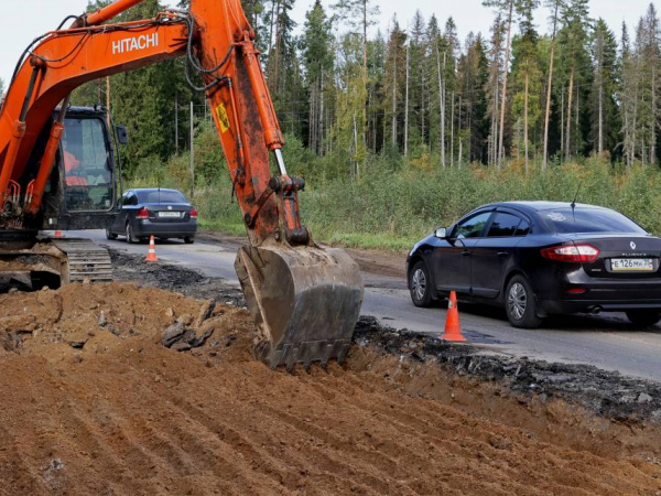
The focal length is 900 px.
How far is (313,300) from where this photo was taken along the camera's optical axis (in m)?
7.88

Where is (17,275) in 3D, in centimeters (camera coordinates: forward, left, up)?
(1459, 506, -44)

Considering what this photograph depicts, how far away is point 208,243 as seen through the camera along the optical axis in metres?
29.1

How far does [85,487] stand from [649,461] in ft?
12.1

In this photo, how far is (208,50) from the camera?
891cm

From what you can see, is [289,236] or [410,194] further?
[410,194]

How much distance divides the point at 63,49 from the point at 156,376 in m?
4.99

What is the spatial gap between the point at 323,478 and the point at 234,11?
506cm

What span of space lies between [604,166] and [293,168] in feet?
102

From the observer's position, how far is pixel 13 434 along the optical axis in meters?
6.34

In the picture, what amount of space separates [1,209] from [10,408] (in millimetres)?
6486

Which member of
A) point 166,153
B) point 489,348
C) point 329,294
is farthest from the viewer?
point 166,153

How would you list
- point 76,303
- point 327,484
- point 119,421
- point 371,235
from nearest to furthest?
point 327,484 < point 119,421 < point 76,303 < point 371,235

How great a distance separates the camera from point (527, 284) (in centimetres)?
1110

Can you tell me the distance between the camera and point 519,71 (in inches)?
3017

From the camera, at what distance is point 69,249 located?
43.9ft

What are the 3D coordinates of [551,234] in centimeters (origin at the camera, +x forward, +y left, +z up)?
(1107, -272, 17)

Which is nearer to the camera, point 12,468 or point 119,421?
point 12,468

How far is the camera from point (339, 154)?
7162 cm

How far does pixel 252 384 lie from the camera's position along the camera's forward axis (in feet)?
25.2

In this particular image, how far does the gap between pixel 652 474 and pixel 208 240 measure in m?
25.4

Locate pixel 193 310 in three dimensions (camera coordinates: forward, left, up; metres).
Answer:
(11.03, 1.67, -0.76)

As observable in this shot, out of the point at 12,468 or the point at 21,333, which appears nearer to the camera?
the point at 12,468
